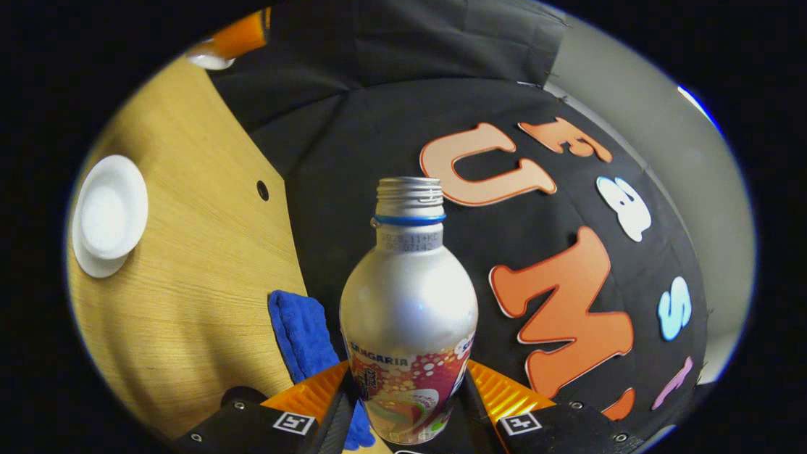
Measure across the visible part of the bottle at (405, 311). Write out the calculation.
Physical size ≈ 5.8 cm
Edge pixels: (340, 311), (477, 311)
Size in the image = 477 − 340 = 137 px
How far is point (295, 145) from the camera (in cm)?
50.7
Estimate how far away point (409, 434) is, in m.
0.109
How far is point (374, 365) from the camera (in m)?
0.088
